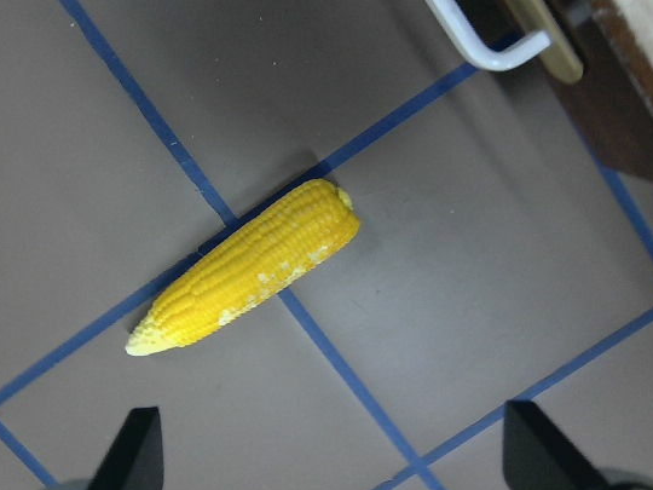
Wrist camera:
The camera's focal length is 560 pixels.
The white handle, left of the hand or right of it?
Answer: Right
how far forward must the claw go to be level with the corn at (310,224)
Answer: 19.5 cm
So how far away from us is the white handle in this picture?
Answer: 23.9 cm
